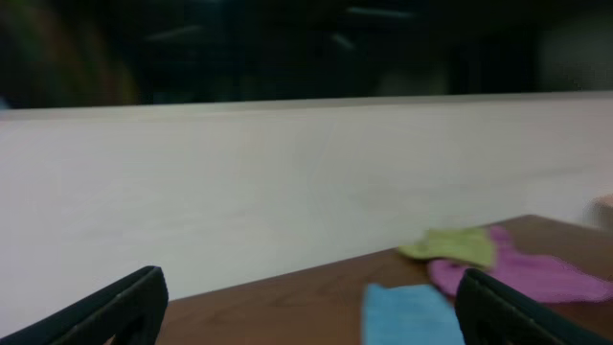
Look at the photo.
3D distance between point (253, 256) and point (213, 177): 0.192 metres.
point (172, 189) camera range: 0.605 metres.
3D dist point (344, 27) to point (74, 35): 0.585 metres.
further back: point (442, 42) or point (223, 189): Point (442, 42).
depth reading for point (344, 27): 0.786 metres.
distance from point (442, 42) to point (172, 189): 0.820 metres.
